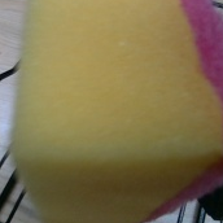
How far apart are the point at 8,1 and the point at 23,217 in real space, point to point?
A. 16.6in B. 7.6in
B

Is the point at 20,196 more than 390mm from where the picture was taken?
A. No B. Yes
A

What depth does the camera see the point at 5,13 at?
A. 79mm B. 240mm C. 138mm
B

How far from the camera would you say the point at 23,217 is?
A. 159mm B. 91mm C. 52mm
A

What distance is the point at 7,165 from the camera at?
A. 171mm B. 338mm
A

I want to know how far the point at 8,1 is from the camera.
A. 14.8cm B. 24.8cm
B

